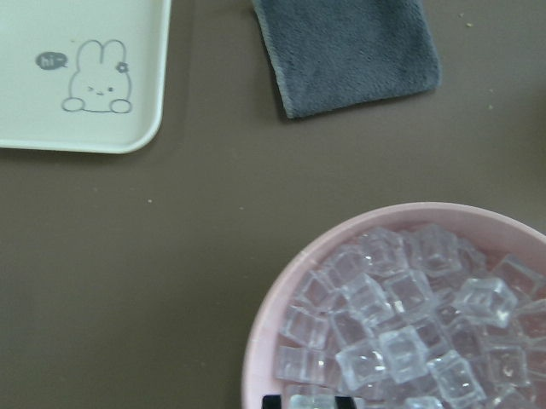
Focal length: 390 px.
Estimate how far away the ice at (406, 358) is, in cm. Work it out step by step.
True size ~ 2.9 cm
Endpoints: (398, 331), (413, 379)
Size in pixels = sqrt((413 - 398)**2 + (379 - 331)**2) = 50 px
Distance from the camera = focal length * true size / size in pixels = 390 * 2.9 / 50 = 22.6 cm
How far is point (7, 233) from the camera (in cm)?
32.5
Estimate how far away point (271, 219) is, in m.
0.311
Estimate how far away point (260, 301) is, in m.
0.306
